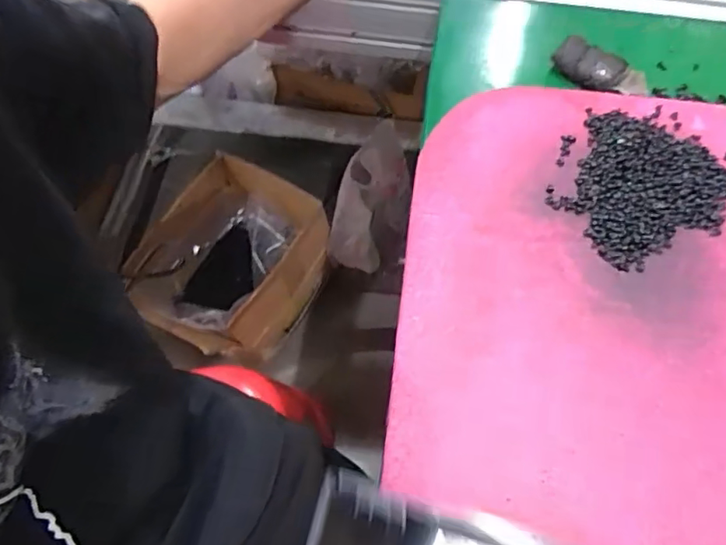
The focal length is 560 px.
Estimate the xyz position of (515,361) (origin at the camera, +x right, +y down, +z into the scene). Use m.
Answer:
(0.087, 0.051, 0.313)

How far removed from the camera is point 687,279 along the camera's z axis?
335 millimetres

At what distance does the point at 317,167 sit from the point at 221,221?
24.6 centimetres

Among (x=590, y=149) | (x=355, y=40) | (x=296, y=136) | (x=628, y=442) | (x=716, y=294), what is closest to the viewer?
(x=628, y=442)

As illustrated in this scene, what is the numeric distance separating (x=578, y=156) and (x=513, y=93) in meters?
0.07

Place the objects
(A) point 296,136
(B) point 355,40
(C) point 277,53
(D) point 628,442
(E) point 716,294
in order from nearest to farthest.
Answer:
(D) point 628,442 → (E) point 716,294 → (B) point 355,40 → (C) point 277,53 → (A) point 296,136

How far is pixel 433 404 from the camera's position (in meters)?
0.31

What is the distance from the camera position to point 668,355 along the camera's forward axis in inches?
12.37

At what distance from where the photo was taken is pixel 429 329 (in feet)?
1.07

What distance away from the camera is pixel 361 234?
1003 mm

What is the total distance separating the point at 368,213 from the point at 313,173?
11.02 inches

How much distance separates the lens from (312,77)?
1.18m

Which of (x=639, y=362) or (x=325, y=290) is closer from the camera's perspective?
(x=639, y=362)

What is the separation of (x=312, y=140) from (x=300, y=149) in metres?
0.04

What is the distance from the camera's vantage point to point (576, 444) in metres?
0.29

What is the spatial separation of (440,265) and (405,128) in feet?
2.99

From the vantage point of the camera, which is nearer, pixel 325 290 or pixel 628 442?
pixel 628 442

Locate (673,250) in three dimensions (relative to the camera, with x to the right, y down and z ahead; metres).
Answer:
(0.198, -0.014, 0.342)

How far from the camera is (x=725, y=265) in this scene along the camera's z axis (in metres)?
0.34

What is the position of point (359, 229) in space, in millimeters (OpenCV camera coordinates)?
(-6, -77, 1005)

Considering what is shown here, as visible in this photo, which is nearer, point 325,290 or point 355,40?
point 355,40

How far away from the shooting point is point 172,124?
1215mm

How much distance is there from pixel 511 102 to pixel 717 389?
23.3cm
